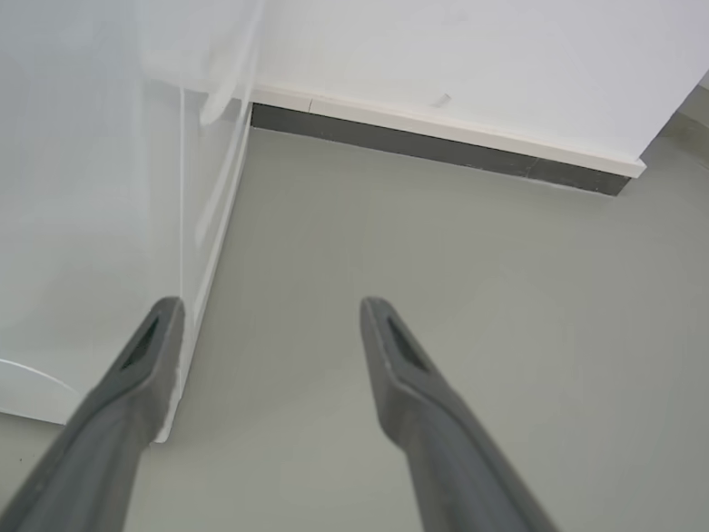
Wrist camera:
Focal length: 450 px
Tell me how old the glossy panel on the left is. Can't tell its age from the photo
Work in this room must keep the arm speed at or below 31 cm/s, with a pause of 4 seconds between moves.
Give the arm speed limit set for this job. The arm speed limit is 31 cm/s.
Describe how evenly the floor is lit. Fairly even, soft lighting
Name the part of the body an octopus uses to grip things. An octopus grips things with the suckers on its arms.
Taking depth into account, what's the distance between the wall baseboard at <440, 130> and point <154, 62>? 27.8 inches
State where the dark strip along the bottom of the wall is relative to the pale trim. The dark strip is directly under the pale trim.
